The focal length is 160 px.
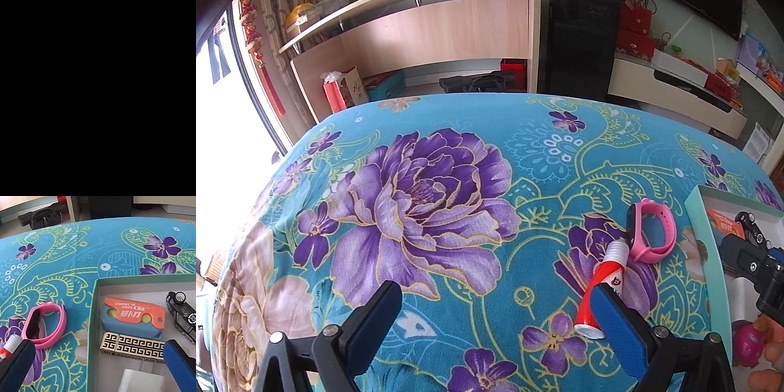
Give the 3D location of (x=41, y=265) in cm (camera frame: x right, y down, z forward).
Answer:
(-9.2, -4.7, 24.4)

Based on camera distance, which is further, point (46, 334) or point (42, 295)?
point (42, 295)

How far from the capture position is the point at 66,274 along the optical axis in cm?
22.8

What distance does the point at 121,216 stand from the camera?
1115 mm

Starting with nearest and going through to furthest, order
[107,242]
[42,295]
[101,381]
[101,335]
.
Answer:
[101,381] → [101,335] → [42,295] → [107,242]

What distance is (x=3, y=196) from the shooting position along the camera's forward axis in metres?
1.00

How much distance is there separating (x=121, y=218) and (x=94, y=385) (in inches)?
12.31

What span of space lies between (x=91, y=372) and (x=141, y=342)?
57 millimetres

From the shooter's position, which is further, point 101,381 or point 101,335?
point 101,335

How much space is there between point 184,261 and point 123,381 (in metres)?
0.20

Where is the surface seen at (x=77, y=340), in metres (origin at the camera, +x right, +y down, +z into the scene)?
(-0.023, 0.053, 0.172)

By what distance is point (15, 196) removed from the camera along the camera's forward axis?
1.03 m

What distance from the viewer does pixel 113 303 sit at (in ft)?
0.56

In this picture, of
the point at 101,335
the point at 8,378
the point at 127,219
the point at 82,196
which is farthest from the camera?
the point at 82,196

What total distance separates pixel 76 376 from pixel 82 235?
0.23 metres

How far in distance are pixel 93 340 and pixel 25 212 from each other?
65.46 inches

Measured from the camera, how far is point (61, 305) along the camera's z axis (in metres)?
0.20

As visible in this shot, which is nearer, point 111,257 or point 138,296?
point 138,296

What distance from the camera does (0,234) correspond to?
4.019ft

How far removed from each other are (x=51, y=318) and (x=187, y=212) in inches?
58.39

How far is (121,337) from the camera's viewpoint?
153 mm

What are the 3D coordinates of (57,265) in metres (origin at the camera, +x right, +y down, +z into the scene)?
(-0.063, -0.045, 0.239)

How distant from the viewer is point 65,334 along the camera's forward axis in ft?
0.58
